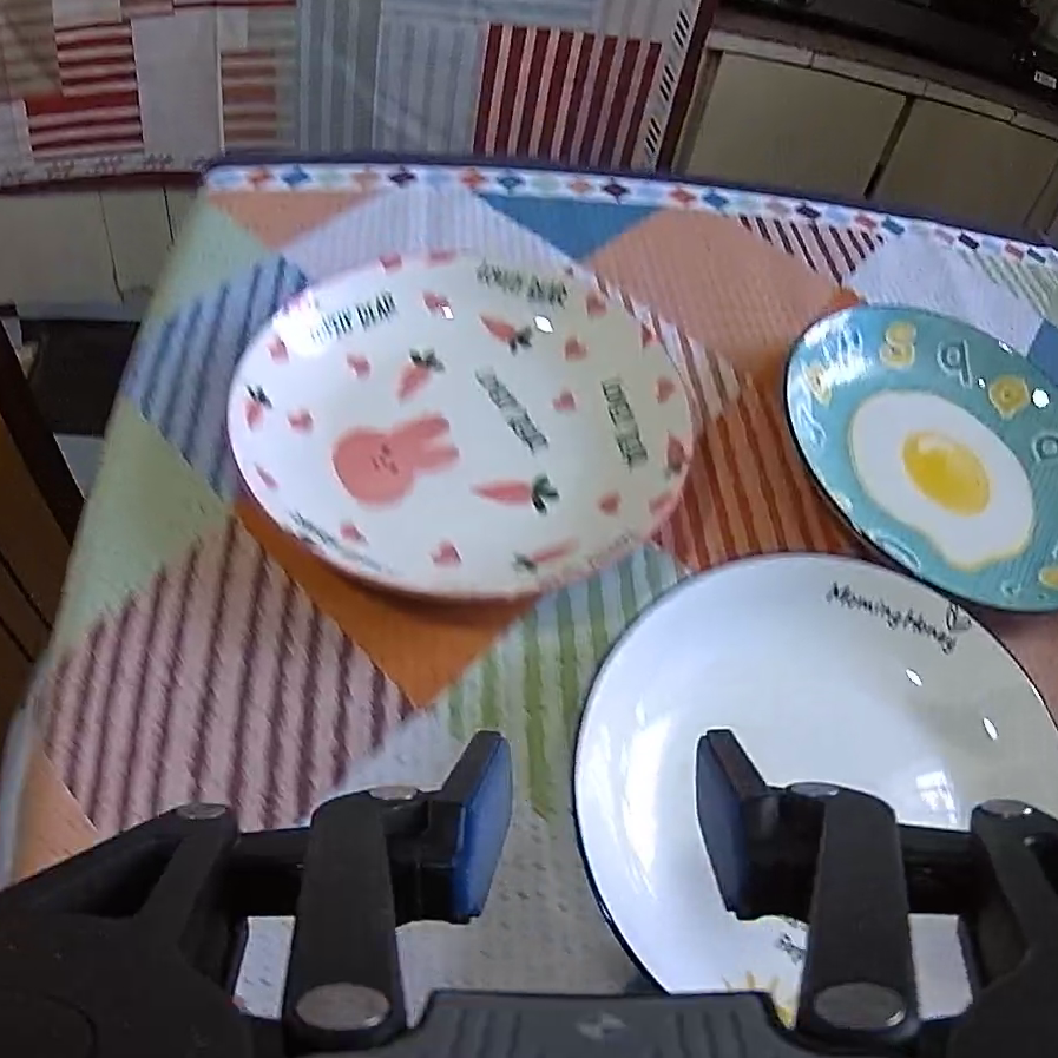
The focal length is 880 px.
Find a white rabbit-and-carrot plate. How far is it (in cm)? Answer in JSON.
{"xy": [460, 426], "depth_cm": 38.7}
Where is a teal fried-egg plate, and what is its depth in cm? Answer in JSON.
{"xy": [954, 461], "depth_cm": 43.2}
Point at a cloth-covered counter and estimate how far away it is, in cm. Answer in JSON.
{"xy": [301, 21], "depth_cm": 100.4}
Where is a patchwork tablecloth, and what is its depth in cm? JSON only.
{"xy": [301, 644], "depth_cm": 32.3}
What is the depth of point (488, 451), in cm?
38.2
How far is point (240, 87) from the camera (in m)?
1.066
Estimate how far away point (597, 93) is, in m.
1.166
